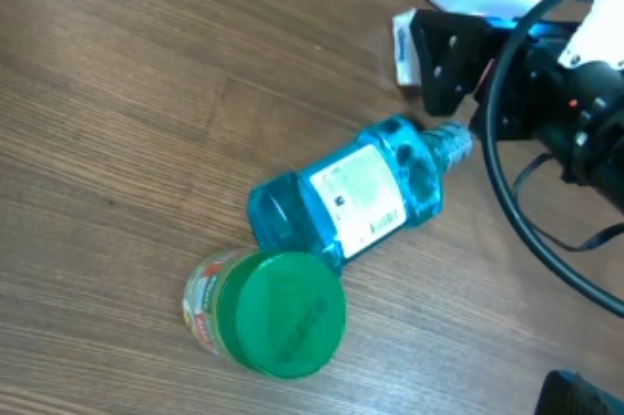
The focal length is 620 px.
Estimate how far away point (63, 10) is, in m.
0.369
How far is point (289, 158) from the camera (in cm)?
42.0
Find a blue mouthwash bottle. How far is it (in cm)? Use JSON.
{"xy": [330, 207], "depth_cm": 38.9}
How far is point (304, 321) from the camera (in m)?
0.318
